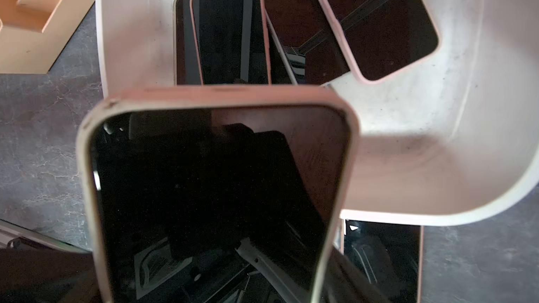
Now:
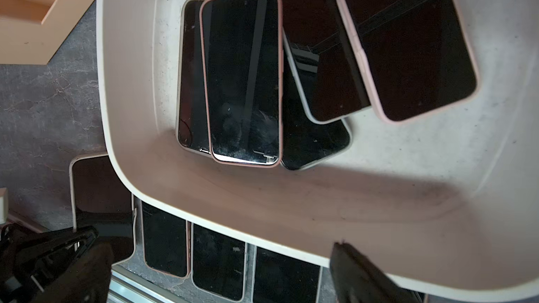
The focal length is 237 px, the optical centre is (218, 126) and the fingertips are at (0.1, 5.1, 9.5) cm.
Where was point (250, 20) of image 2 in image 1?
[237, 5]
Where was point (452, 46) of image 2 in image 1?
[415, 16]
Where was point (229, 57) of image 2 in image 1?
[219, 40]
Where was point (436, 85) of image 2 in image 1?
[406, 51]
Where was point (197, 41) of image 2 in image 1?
[188, 31]
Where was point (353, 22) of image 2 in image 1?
out of view
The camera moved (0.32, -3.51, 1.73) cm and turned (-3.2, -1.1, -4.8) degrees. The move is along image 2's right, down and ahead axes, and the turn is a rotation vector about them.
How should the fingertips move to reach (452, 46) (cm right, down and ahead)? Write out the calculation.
Match in image 1: (415, 16)
Lens distortion: small, but non-square pixels can throw off triangulation
Depth by eye ≈ 18.6 cm
Right of the camera ≈ 18.5 cm
Down from the camera ≈ -5.9 cm
Offset = (right, down, depth) − fingertips = (18.5, -5.9, 18.6) − (0.1, 5.1, 9.5) = (18.4, -11.0, 9.1) cm
Between the fingers? no
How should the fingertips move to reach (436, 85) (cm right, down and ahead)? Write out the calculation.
Match in image 1: (406, 51)
Lens distortion: small, but non-square pixels can throw off triangulation
Depth by eye ≈ 19.0 cm
Right of the camera ≈ 17.6 cm
Down from the camera ≈ -3.1 cm
Offset = (right, down, depth) − fingertips = (17.6, -3.1, 19.0) − (0.1, 5.1, 9.5) = (17.5, -8.2, 9.5) cm
Between the fingers? no
